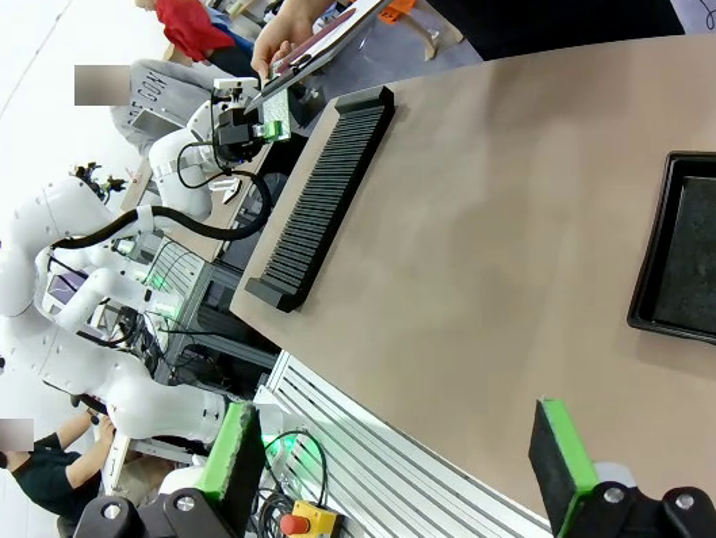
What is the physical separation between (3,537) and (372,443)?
11.474 feet

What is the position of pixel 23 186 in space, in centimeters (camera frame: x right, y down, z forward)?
(-321.3, -79.0, 386.3)

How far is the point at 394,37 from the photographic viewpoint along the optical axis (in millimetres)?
3352

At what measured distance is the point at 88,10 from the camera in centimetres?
383.6

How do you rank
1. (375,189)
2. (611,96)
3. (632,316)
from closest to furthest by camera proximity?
(632,316) < (611,96) < (375,189)

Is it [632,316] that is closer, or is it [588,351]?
[632,316]

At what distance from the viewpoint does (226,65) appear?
137.58 inches

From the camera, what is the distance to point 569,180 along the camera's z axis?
21.50 inches

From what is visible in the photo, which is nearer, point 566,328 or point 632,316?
point 632,316

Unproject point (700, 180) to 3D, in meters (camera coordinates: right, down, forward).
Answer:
(0.341, -0.089, 0.397)

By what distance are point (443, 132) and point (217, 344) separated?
155.5 centimetres

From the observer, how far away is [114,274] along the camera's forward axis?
1.890m

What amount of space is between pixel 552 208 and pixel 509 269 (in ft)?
0.300

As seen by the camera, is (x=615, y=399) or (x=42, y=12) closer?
(x=615, y=399)

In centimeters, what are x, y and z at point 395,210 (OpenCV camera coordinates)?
(6.2, -9.6, 79.8)

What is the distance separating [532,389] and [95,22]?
5.115 m

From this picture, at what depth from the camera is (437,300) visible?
0.643 meters

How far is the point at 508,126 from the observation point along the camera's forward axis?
2.194ft

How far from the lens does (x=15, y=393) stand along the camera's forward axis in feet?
10.777

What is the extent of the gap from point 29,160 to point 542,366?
4.893 m

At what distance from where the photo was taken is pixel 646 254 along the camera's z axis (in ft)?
1.334

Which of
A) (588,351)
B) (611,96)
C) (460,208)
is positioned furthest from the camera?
(460,208)

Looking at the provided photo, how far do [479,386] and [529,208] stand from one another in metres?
0.229
